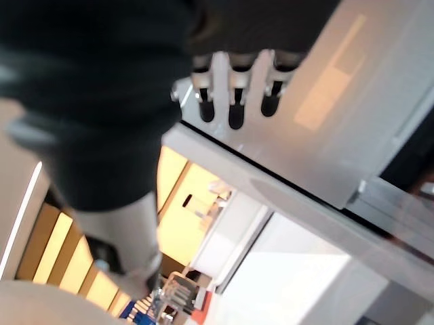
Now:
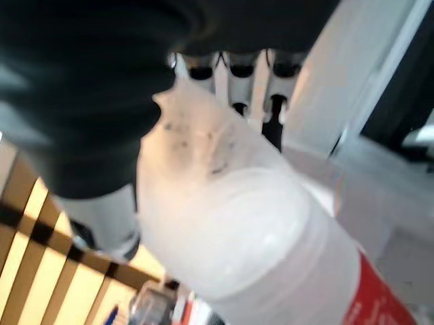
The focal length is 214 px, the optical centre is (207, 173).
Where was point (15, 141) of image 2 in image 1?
on the gripper
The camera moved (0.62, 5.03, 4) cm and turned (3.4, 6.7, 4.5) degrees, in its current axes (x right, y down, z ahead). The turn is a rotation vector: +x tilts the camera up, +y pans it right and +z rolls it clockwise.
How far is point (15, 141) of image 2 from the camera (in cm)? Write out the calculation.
Same point in image 1: it moves with the camera, so can't triangulate
Estimated depth ≈ 5.1 cm
